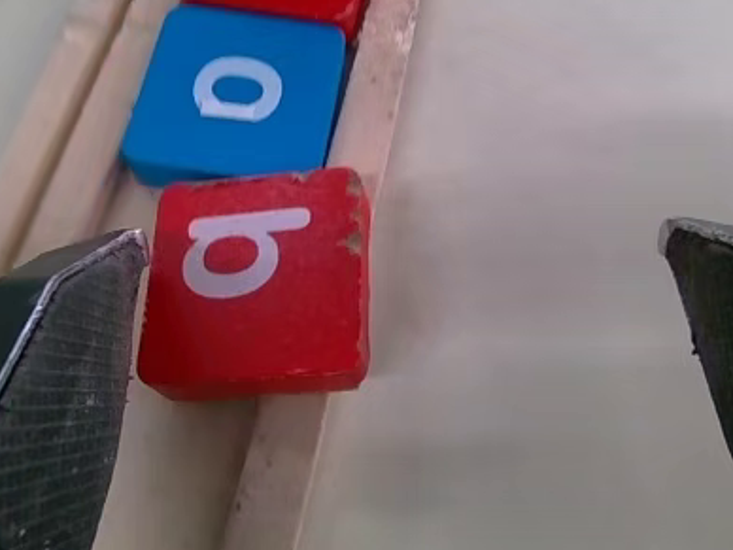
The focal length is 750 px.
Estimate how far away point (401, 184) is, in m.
0.128
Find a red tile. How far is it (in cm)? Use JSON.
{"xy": [255, 309], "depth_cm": 9.9}
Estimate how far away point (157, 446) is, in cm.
10.7
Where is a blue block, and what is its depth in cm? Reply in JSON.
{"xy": [238, 93], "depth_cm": 12.5}
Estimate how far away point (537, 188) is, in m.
0.127
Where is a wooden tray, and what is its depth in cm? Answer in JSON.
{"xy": [197, 545], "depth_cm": 10.1}
